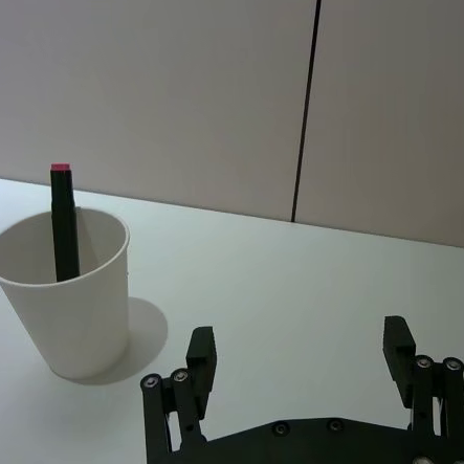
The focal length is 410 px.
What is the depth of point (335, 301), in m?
0.425
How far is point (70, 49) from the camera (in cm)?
44.0
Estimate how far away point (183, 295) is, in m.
0.409
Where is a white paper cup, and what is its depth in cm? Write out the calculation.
Pixel: (74, 317)
Edges: (22, 321), (126, 253)
Apparent span = √((126 - 22)² + (321 - 253)²) = 124 px
True span ≈ 8.1 cm
Distance from the camera = focal length · true span / apparent span = 410 · 8.1 / 124 = 26.8 cm
